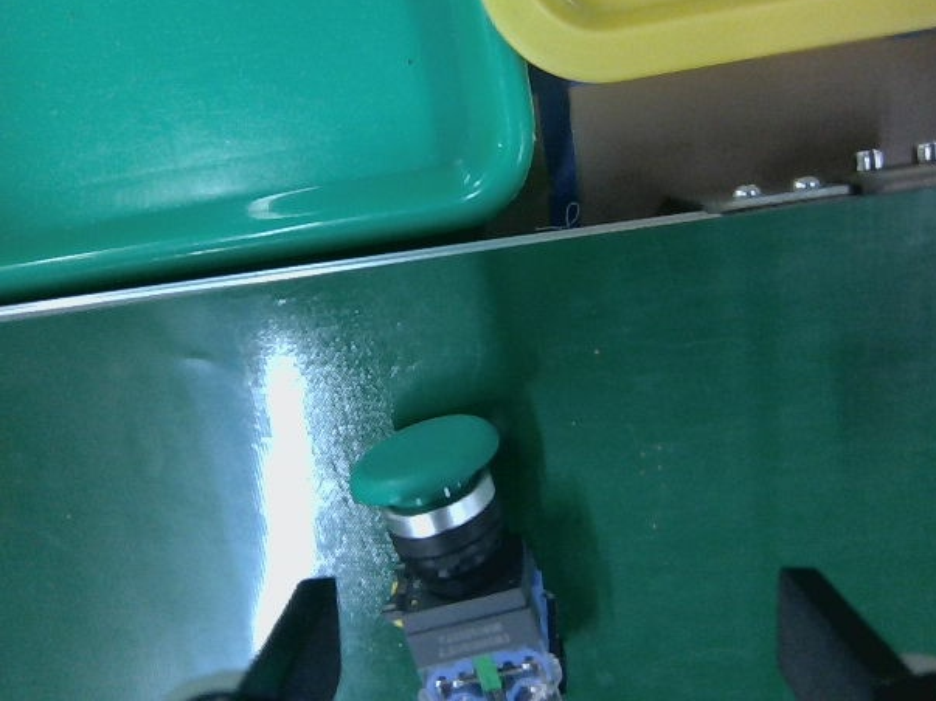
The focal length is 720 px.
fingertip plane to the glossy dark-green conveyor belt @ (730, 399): 1.3in.
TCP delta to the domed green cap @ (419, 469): 1.2in left; 0.8in up; 0.7in forward.
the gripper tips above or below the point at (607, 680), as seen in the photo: Above.
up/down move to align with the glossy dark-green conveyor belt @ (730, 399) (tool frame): 1.4in up.
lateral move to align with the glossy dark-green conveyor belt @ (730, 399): 1.9in right.
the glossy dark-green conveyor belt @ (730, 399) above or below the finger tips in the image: Above.
